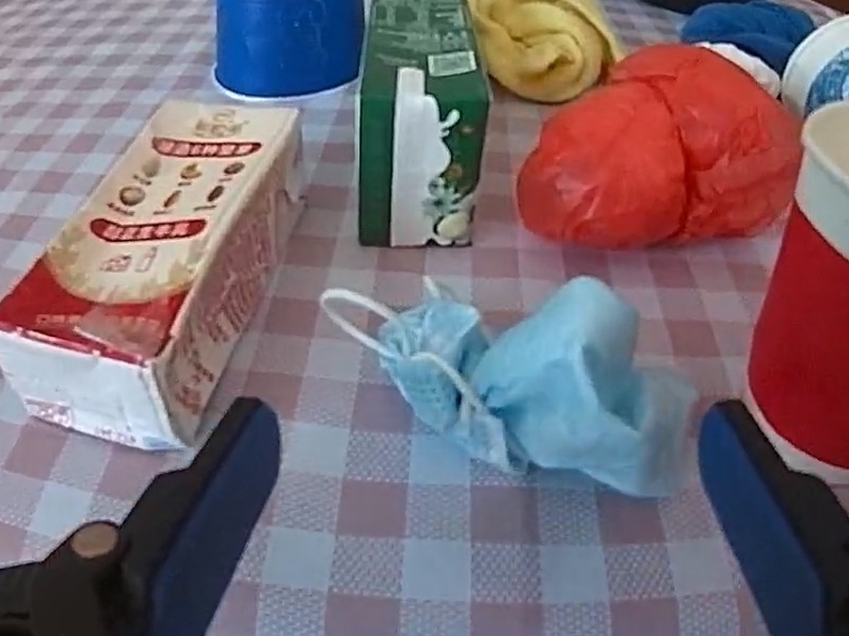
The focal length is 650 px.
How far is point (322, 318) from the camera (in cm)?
17.9
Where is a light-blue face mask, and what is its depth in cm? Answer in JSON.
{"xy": [551, 392], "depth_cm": 12.1}
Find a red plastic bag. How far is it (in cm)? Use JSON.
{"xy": [675, 151], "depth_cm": 19.3}
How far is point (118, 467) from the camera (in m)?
0.131
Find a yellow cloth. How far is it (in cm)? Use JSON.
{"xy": [545, 36], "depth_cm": 28.3}
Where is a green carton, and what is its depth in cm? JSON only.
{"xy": [421, 79], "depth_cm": 18.5}
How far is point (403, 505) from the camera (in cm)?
13.6
